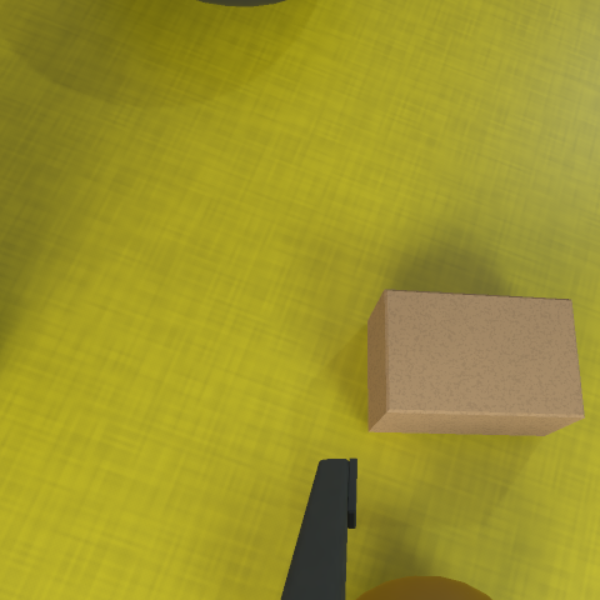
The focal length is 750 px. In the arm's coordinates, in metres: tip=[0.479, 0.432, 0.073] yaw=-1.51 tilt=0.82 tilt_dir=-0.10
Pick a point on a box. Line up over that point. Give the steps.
Box: pixel (471, 364)
Spot straight below the gripper: (415, 507)
Offset right in the image ≈ 0.010 m
Offset up in the image ≈ 0.040 m
Image right, in the arm's axes = (cos(yaw), sin(yaw)) = (cos(-1.51), sin(-1.51)) = (0.061, -0.998)
Image up, in the arm's axes = (-sin(yaw), cos(yaw)) = (0.998, 0.061)
Move = offset right × image right + offset up × image up = 0.010 × (0.061, -0.998) + 0.040 × (0.998, 0.061) = (0.041, -0.008) m
Goal = tip + move = (0.479, 0.432) + (0.041, -0.008) = (0.520, 0.424) m
Distance to move = √(0.041² + (-0.008)²) = 0.042 m
Already lined up (within 0.02 m)? 0.042 ≥ 0.02, so no
